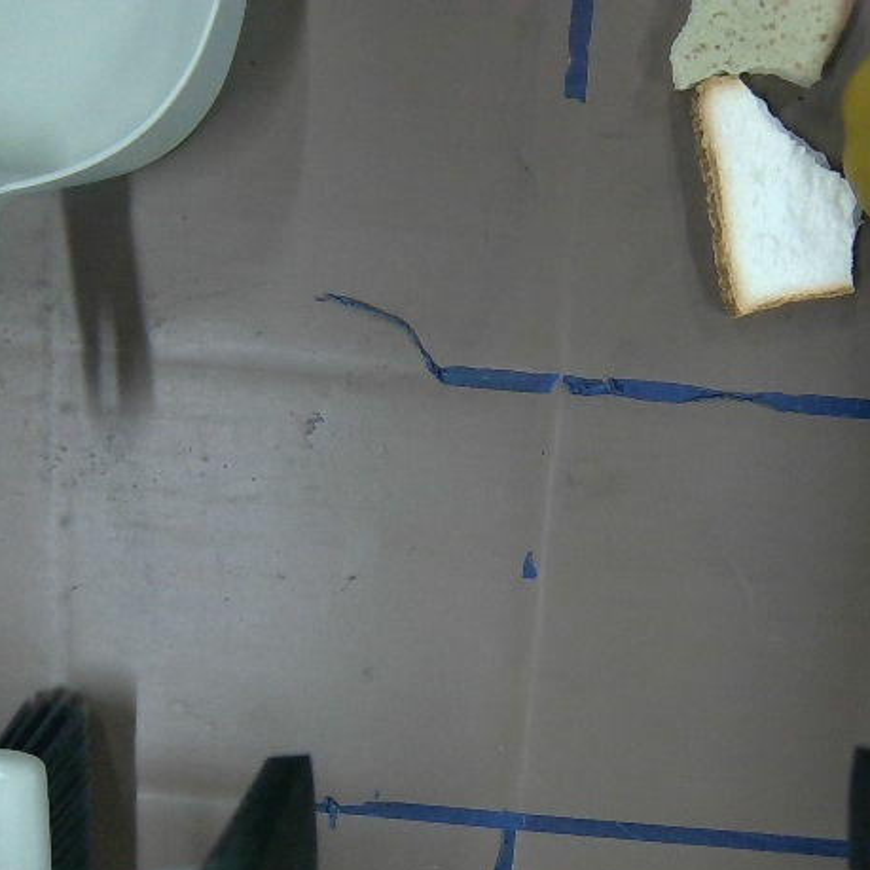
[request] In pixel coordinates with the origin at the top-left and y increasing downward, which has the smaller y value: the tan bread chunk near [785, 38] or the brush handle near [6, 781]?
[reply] The tan bread chunk.
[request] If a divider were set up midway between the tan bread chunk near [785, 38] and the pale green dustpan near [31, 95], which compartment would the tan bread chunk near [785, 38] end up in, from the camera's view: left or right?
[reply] Right.
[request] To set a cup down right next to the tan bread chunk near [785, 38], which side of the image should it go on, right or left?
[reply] Right.
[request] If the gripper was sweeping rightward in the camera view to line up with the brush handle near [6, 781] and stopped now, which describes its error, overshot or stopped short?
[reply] Overshot.
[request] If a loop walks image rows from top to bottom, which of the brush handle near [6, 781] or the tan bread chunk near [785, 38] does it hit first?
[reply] The tan bread chunk.
